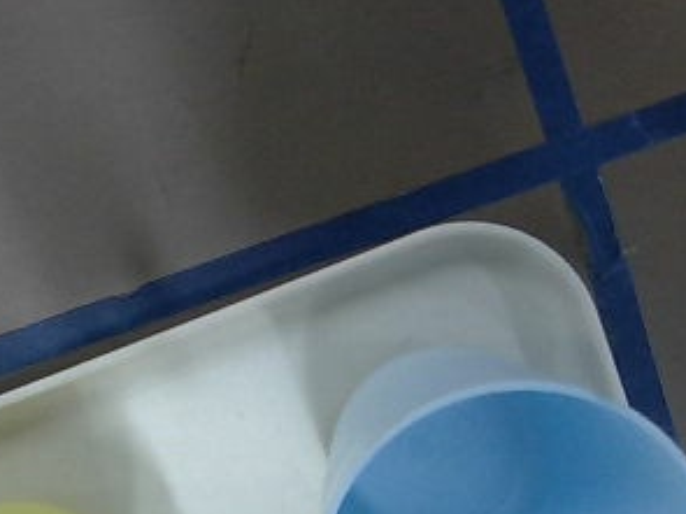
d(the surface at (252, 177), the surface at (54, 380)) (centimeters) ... 7.0
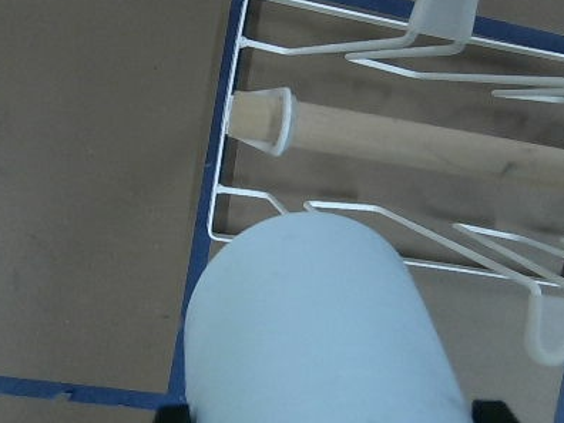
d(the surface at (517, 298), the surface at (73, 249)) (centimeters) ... 25.8
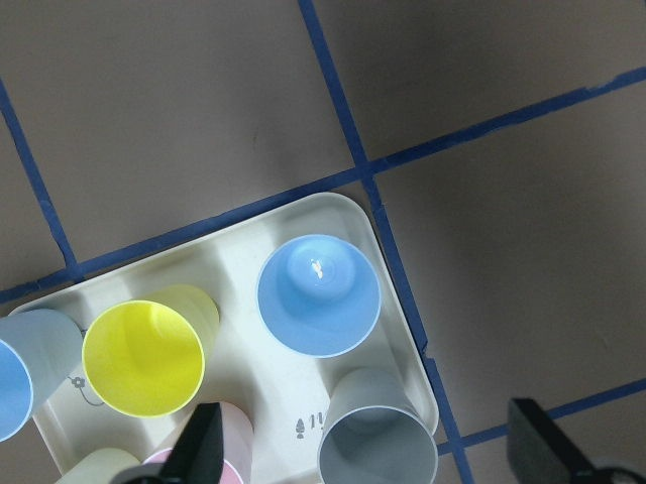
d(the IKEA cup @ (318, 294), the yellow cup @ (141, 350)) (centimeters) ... 13.1
